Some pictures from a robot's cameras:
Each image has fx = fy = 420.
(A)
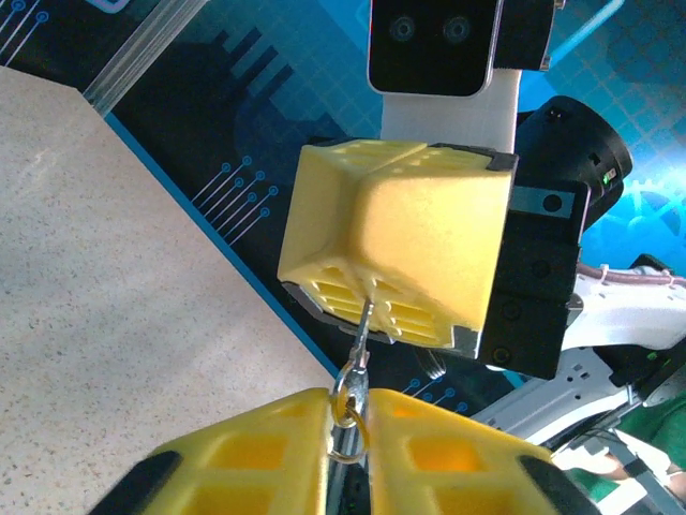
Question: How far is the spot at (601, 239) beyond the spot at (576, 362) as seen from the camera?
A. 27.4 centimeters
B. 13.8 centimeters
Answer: A

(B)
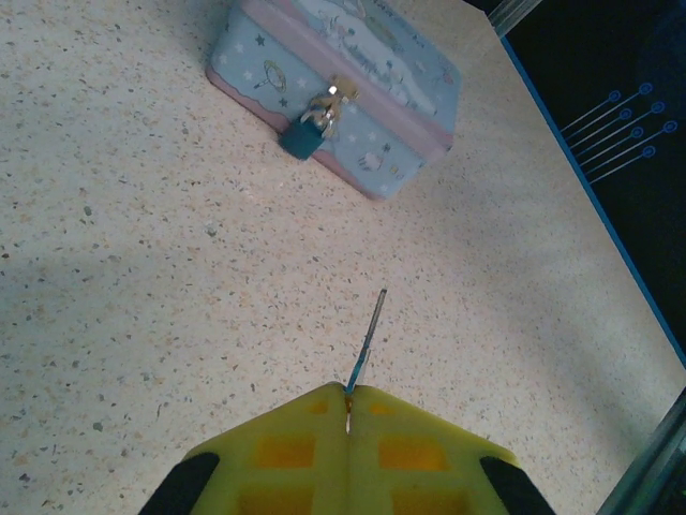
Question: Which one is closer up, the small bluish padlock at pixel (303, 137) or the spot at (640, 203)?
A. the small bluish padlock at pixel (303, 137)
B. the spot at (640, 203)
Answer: A

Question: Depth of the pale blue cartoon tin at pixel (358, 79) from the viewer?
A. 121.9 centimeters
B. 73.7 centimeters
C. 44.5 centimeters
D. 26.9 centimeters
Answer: D

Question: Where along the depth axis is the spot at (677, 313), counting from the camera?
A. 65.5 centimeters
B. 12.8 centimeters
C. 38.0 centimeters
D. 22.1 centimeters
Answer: A

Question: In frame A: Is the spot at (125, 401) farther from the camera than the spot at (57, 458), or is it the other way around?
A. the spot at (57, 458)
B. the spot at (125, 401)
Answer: B

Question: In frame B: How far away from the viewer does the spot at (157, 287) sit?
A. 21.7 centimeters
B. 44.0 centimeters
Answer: A

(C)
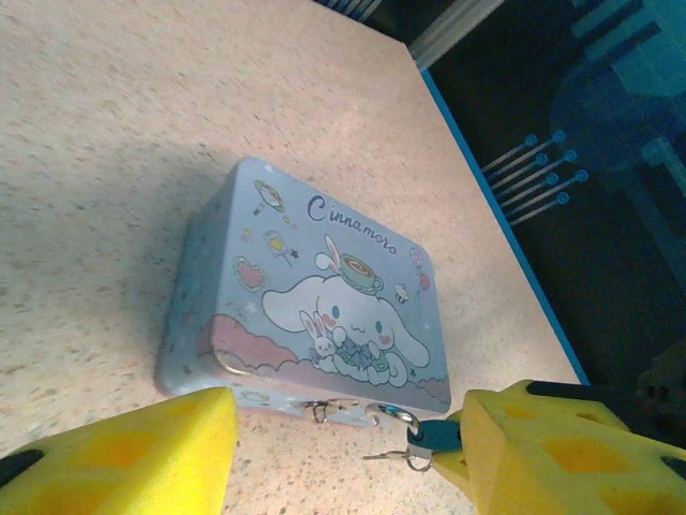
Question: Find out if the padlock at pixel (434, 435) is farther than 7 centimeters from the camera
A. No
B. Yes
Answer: B

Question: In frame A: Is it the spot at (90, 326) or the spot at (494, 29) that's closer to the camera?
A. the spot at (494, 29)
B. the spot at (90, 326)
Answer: A

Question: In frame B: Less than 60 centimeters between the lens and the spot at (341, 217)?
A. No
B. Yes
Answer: B

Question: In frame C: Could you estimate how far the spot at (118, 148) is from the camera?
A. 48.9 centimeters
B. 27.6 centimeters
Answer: B

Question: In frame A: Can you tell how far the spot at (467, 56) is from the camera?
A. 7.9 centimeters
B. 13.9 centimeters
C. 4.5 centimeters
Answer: B

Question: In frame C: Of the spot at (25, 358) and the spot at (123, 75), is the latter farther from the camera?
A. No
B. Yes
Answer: B

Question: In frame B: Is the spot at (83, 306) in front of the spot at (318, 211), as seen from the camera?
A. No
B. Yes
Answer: B

